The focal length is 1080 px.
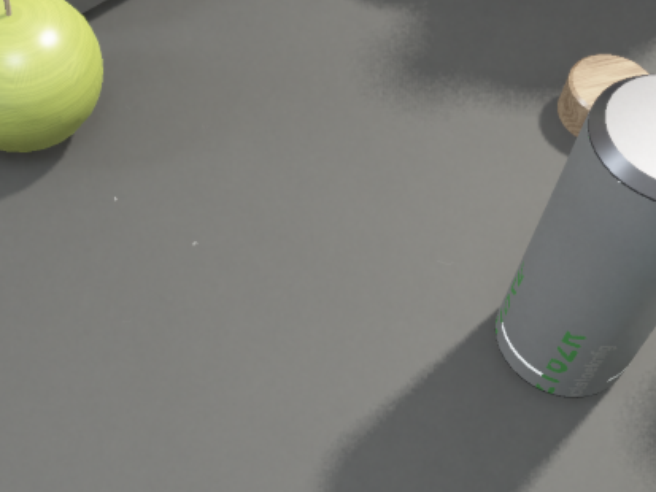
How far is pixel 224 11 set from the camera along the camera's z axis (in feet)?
1.75

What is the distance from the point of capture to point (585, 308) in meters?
0.38

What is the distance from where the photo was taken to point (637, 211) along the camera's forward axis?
333 mm

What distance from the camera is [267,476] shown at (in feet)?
1.32

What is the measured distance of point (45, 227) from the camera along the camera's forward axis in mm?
452

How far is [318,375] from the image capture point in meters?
0.43

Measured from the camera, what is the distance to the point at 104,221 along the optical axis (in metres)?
0.46

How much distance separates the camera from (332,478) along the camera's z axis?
0.40 m
